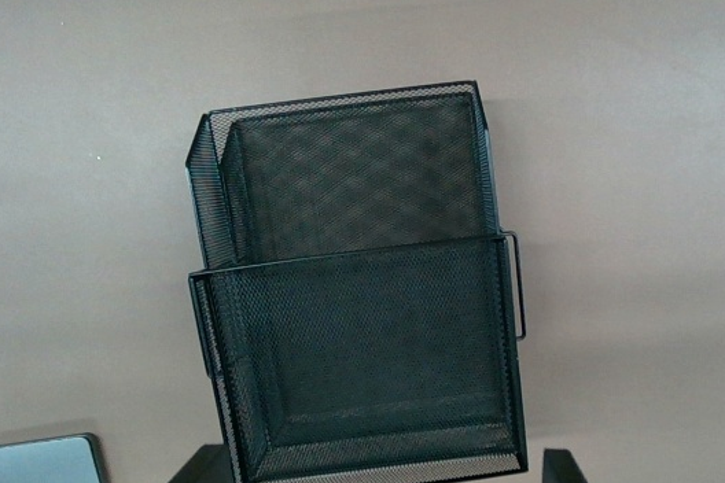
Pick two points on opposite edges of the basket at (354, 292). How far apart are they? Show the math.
True size: about 25.9 cm
Edge pixels: (195, 313), (511, 274)
Size in the image = sqrt((511 - 195)^2 + (313 - 274)^2) = 318 px
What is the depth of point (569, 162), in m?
0.551
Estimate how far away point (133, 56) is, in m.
0.529
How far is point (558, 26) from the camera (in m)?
0.530
